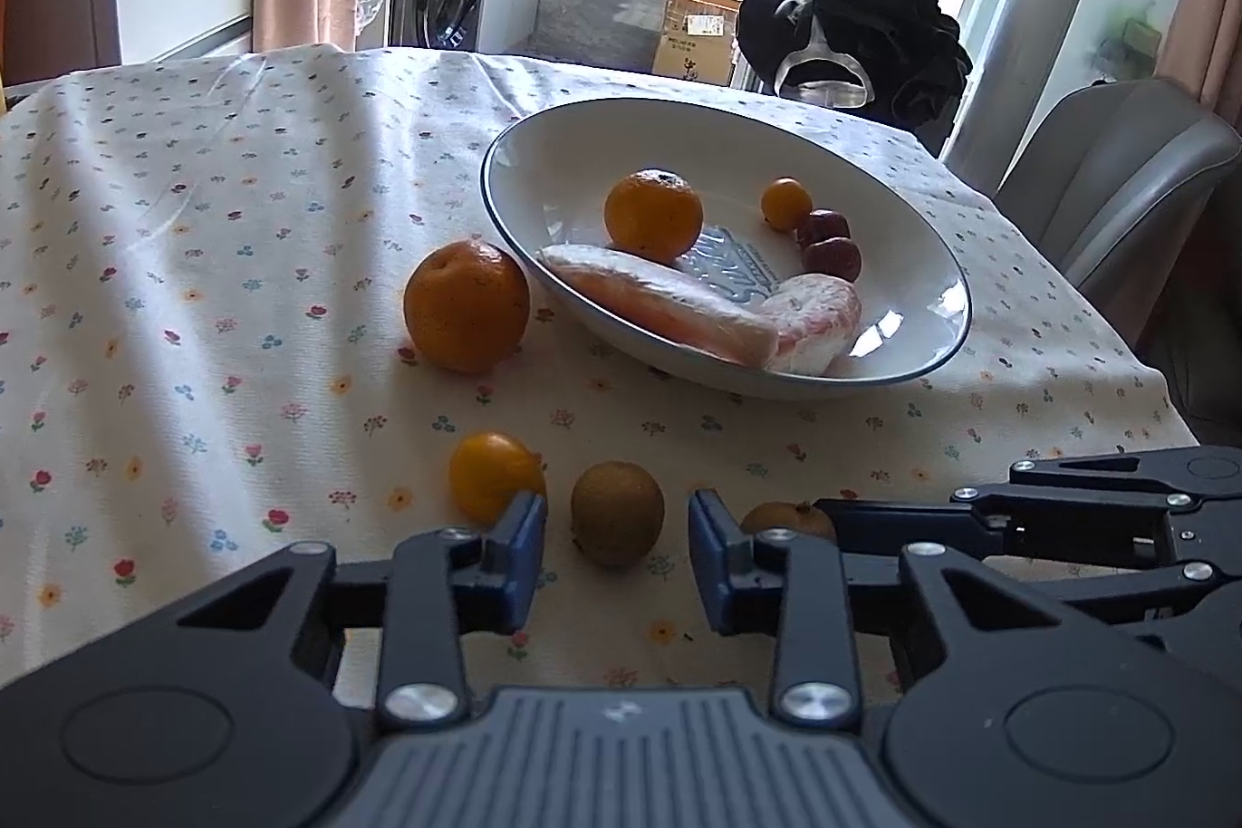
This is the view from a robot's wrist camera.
Query: Ignoring horizontal offset, is the big orange at pixel [466, 319] down or up from the small yellow-orange fruit at pixel [494, 477] in the frame?
Result: up
Query: If someone dragged the bowl at pixel [537, 140] to the small yellow-orange fruit at pixel [494, 477], would that drag bring the object closer to the camera or farther from it?
Result: closer
Query: relative to the big orange at pixel [466, 319], is the brown fruit at pixel [616, 512] down or up in the photo
Result: down
Query: Say whether the brown fruit at pixel [616, 512] appears up or down from the bowl at pixel [537, 140] in the image.
Result: down
Query: Is the brown fruit at pixel [616, 512] closer to the camera than the bowl at pixel [537, 140]? Answer closer if so, farther if not.
Result: closer
Query: Is the big orange at pixel [466, 319] thinner than 0.081 metres in width? Yes or no?
Result: yes
